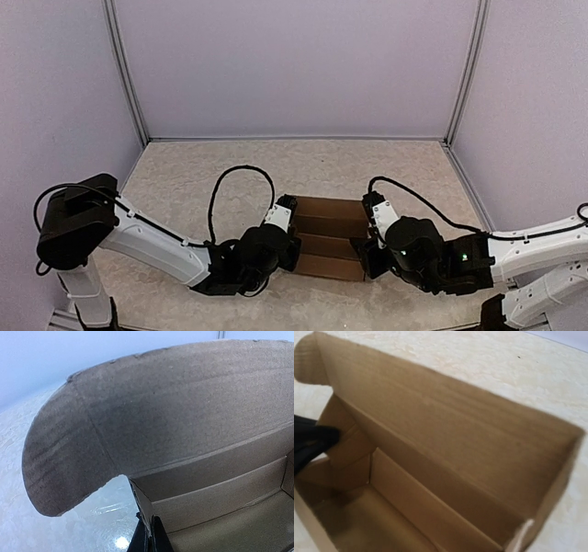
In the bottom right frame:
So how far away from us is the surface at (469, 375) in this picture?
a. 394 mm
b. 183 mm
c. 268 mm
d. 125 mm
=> a. 394 mm
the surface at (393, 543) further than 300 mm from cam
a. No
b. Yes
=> a. No
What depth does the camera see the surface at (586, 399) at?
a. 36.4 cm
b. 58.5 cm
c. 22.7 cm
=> a. 36.4 cm
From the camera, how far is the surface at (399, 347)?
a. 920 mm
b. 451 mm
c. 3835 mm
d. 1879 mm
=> b. 451 mm
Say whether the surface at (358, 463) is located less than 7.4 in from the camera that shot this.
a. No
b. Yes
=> a. No
